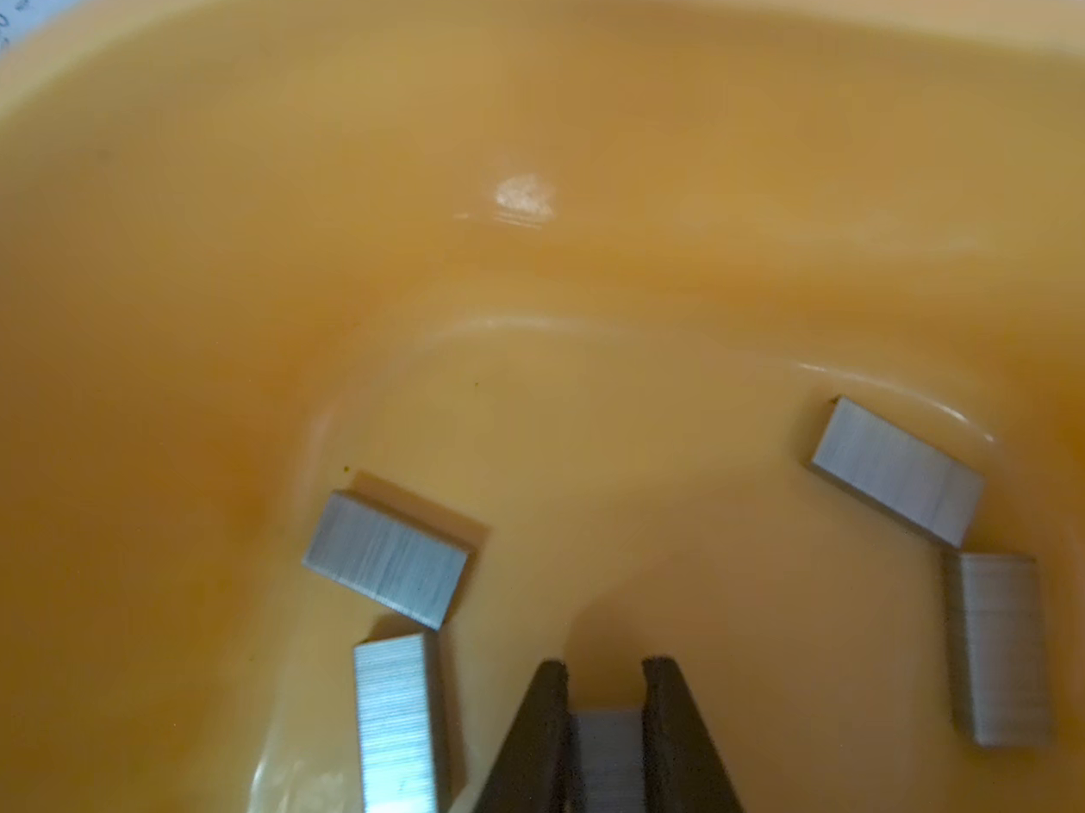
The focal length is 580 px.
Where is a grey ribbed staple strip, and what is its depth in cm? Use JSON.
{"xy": [373, 554], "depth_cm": 9.8}
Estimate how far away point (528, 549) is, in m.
0.102
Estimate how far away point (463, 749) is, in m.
0.098
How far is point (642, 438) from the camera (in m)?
0.105
